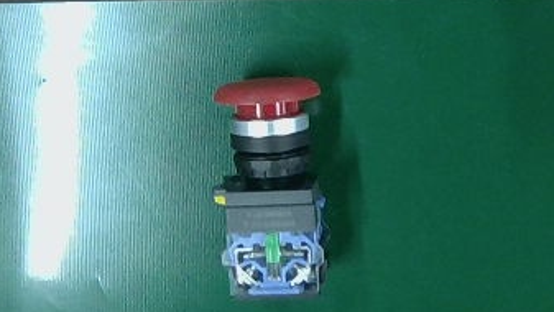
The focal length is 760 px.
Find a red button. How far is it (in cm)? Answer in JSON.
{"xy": [262, 97], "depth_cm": 27.8}
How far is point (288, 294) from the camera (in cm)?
28.4
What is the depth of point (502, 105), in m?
0.30
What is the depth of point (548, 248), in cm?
30.0
